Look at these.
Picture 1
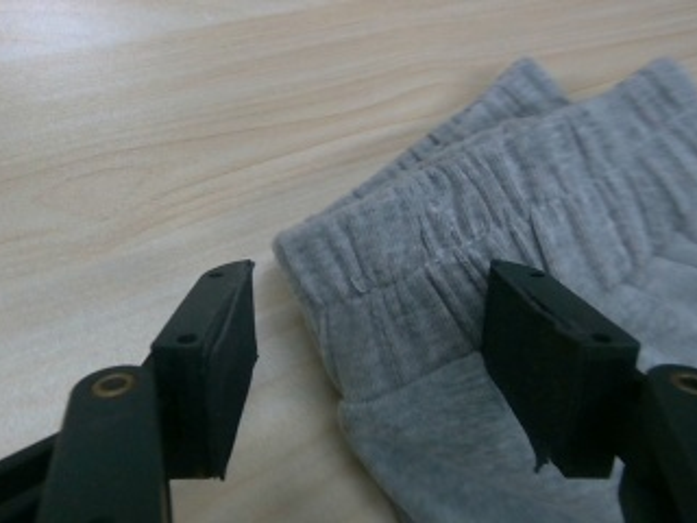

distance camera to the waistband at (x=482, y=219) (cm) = 13
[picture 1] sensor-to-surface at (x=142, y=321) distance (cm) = 13
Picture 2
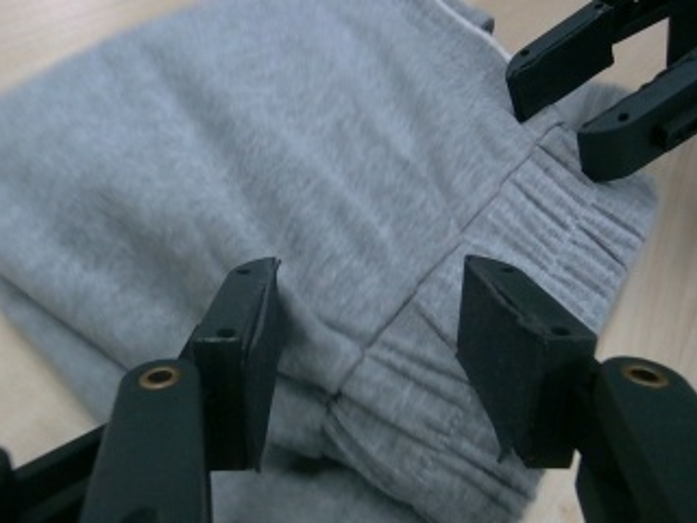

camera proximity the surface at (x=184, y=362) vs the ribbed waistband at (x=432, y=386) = surface at (x=184, y=362)
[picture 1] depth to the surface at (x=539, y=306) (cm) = 8
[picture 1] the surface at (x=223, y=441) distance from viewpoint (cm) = 8
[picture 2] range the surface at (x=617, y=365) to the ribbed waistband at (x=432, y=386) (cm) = 4
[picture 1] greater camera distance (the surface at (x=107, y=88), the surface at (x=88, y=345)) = surface at (x=107, y=88)
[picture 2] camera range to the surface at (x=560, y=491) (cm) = 13
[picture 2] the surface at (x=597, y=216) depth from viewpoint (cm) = 16
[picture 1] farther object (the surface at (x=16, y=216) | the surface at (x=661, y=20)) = surface at (x=661, y=20)
